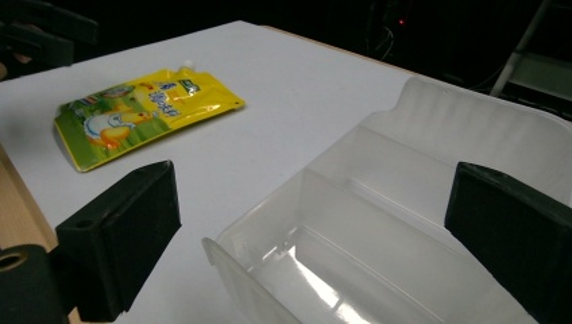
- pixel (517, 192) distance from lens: 7.0 cm
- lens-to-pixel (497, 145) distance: 23.5 cm
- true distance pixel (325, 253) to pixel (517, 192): 17.1 cm
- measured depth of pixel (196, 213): 25.5 cm
